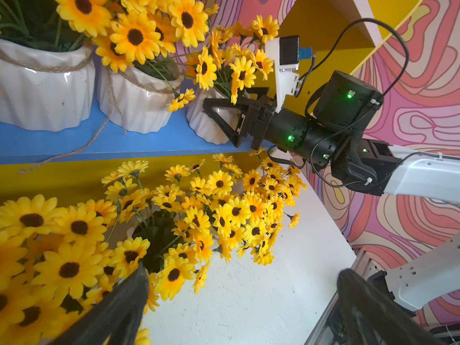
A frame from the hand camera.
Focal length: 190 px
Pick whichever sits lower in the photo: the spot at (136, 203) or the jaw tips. In the photo, the jaw tips appear lower than the spot at (136, 203).
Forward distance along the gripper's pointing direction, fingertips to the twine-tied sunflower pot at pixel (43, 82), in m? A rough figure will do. 0.11 m ahead.
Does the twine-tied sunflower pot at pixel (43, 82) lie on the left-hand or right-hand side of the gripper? It's left for the twine-tied sunflower pot at pixel (43, 82).
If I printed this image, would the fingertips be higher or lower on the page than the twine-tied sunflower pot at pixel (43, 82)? In the image, the fingertips appear lower than the twine-tied sunflower pot at pixel (43, 82).
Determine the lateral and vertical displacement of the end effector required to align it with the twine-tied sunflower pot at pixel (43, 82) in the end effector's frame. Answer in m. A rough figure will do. Aligning the claw with the twine-tied sunflower pot at pixel (43, 82) in the gripper's own frame takes 0.16 m left and 0.08 m up.
